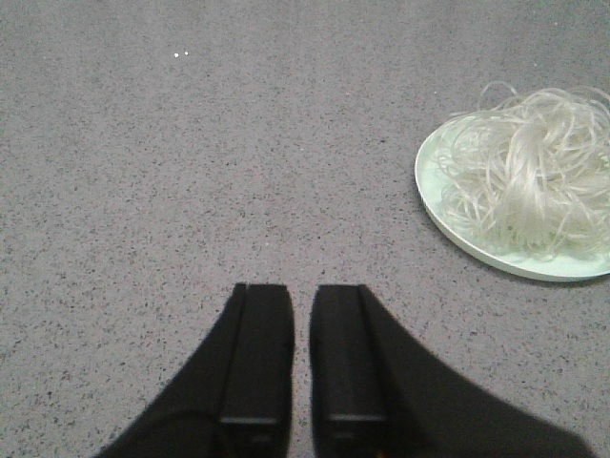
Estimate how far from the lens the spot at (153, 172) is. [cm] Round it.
roughly 41 cm
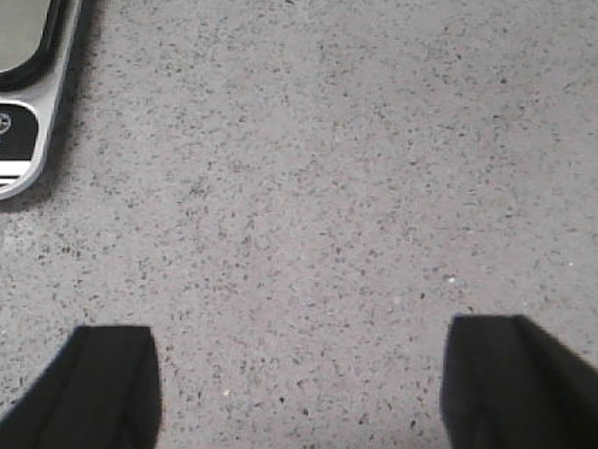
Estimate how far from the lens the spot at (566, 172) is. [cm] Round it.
roughly 34 cm
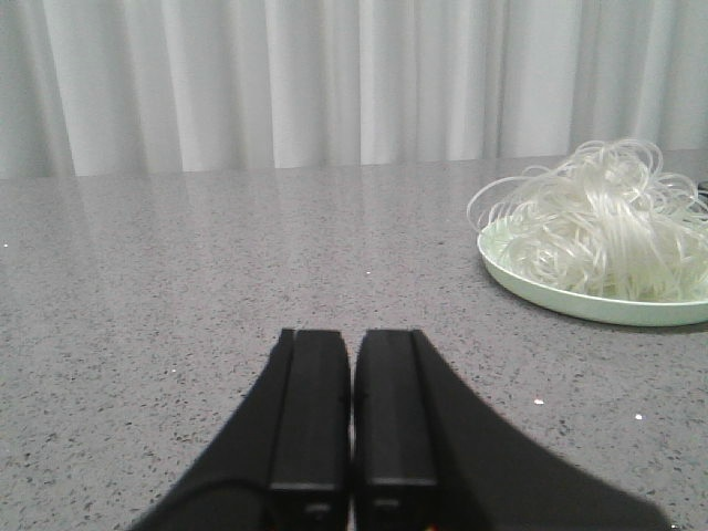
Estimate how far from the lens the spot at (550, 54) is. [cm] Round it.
roughly 76 cm
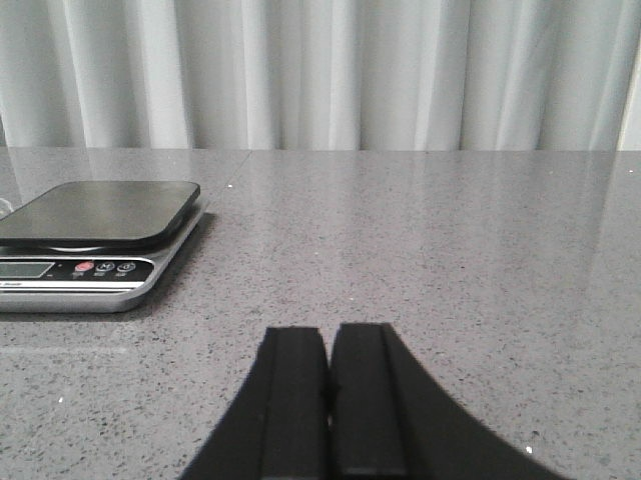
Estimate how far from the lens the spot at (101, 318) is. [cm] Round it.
roughly 32 cm
